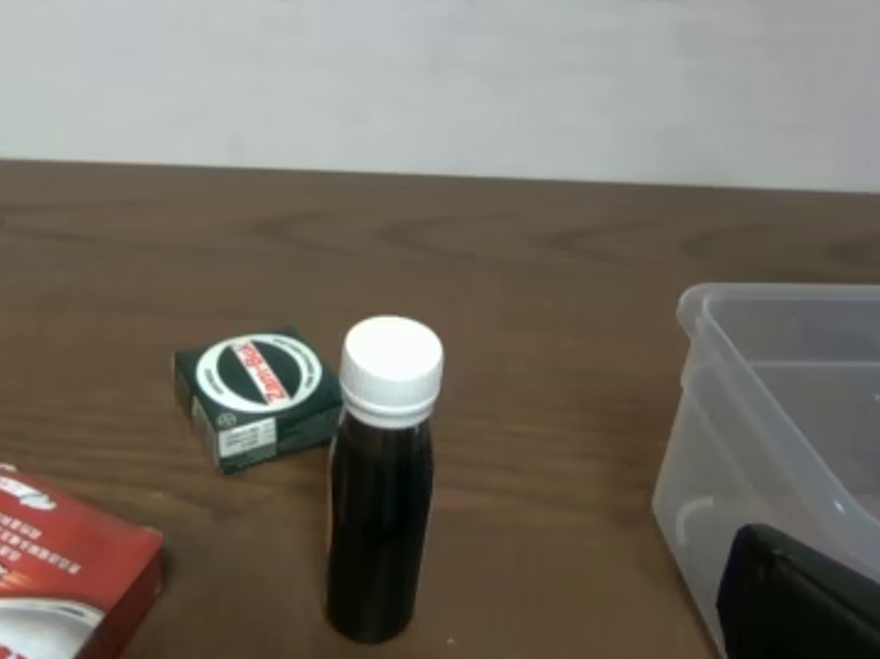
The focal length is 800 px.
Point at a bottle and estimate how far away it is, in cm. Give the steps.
Pixel: (394, 357)
Opposite edges: (331, 476), (432, 484)
Apparent size = sqrt((432 - 331)^2 + (484 - 476)^2) = 101 px
True size ≈ 3.1 cm
Distance from the camera = focal length * true size / apparent size = 800 * 3.1 / 101 = 24.6 cm
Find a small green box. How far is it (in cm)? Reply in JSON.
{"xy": [256, 384], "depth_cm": 35.1}
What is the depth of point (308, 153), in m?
0.615
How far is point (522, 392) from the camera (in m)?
0.399
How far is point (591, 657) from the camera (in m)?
0.275
